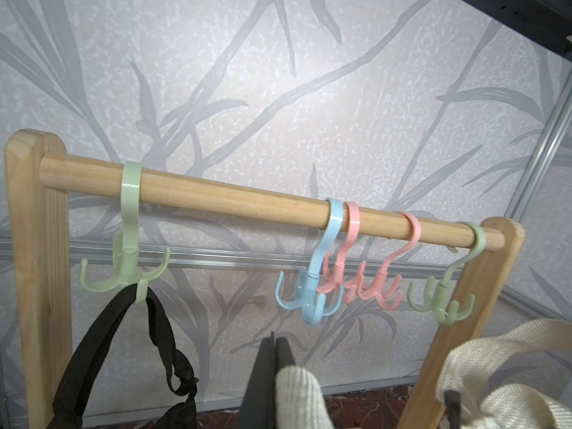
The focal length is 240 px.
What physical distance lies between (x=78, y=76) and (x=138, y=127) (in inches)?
3.82

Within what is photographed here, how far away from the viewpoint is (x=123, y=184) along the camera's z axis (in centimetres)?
19.0

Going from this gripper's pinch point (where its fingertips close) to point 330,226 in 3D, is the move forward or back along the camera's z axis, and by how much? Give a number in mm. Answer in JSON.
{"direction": "forward", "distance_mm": 154}

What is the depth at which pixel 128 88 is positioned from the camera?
0.370m

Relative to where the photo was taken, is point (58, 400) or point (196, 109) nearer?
point (58, 400)

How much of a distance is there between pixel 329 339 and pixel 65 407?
0.607 m

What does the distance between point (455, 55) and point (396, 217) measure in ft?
1.547

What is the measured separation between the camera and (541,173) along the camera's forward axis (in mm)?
690

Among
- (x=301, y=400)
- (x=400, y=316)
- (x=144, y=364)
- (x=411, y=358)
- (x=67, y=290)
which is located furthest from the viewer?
(x=411, y=358)

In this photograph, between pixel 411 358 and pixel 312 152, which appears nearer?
pixel 312 152

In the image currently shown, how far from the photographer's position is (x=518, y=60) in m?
0.584

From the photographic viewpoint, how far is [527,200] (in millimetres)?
710

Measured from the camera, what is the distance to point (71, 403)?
0.668 feet

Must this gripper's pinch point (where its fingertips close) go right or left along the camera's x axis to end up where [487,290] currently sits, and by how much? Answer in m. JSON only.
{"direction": "right", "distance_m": 0.275}

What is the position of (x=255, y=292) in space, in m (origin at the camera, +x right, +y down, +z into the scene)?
(-0.074, 0.173, 0.568)

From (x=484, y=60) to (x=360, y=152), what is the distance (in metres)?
0.342

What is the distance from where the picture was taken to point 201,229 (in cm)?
48.0

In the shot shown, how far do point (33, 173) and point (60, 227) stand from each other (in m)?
0.056

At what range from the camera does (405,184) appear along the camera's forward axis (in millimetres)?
607

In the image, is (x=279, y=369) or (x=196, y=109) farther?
(x=196, y=109)

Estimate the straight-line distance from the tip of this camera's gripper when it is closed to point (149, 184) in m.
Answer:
0.171

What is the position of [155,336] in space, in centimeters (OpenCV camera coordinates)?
(-14.6, 12.8, 26.2)

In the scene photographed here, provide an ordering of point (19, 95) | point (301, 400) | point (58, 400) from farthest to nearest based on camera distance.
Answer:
point (19, 95)
point (58, 400)
point (301, 400)

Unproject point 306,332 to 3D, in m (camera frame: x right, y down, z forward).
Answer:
(0.054, 0.299, 0.658)

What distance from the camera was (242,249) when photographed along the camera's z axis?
52.2 cm

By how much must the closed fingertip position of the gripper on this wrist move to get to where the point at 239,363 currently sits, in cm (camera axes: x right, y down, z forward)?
(-11.7, 30.9, 51.9)

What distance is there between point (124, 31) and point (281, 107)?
10.43 inches
